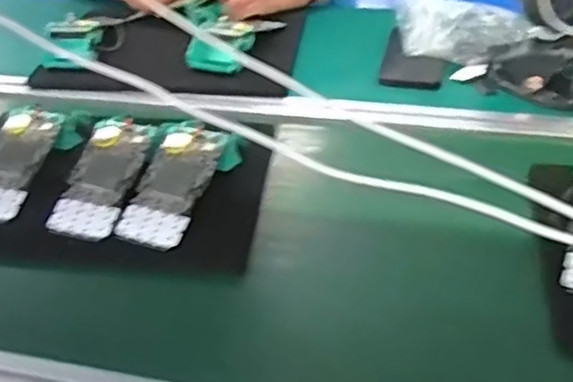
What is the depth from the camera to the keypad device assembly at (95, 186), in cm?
66.7
